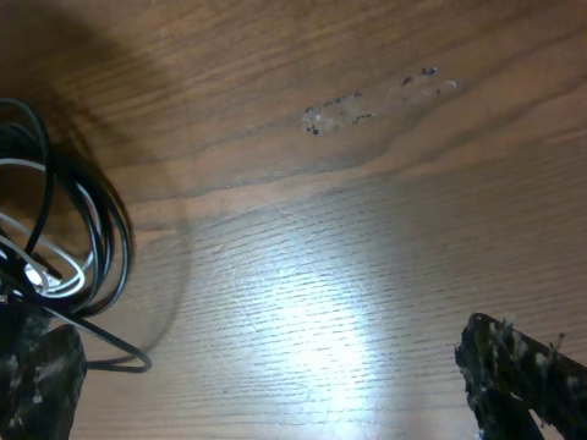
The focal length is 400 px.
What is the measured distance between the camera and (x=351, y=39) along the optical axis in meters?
0.210

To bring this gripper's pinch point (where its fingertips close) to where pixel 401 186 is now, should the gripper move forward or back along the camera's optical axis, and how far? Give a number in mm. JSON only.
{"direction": "forward", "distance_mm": 138}

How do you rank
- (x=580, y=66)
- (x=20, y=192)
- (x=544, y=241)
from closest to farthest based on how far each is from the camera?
(x=580, y=66) < (x=544, y=241) < (x=20, y=192)

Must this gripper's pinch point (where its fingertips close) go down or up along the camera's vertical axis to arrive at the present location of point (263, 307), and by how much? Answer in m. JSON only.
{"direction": "down", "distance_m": 0.025}

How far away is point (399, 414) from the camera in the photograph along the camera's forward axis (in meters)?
0.283

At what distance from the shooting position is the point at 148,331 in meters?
0.286

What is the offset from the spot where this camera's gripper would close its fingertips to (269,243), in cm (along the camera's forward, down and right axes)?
(15.8, -1.9, -0.7)

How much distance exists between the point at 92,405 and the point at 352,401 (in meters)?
0.214

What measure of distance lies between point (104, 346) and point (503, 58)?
0.321 meters

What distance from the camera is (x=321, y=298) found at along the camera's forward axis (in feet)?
0.856

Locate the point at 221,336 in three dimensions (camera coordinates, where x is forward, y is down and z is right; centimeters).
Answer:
(28.0, 8.3, -5.1)

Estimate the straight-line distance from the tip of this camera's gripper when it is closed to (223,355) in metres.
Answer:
0.205

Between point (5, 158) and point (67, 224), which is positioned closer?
point (5, 158)

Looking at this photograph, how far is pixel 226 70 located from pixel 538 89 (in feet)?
0.534

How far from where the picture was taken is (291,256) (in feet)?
0.832

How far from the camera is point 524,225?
0.232m

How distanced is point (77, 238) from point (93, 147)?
0.069 metres

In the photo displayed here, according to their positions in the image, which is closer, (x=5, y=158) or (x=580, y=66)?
(x=580, y=66)

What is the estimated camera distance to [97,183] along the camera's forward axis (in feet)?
0.814

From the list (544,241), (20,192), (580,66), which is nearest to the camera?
(580,66)

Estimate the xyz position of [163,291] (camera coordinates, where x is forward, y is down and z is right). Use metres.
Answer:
(0.273, 0.050, -0.092)

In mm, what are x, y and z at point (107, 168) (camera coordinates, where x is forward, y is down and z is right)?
(248, -34, -121)

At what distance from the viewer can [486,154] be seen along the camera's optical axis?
22.2cm

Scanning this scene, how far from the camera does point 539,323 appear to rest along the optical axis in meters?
0.249

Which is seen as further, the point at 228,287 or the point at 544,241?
the point at 228,287

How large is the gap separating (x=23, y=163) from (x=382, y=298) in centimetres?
24.6

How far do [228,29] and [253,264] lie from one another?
14.1 centimetres
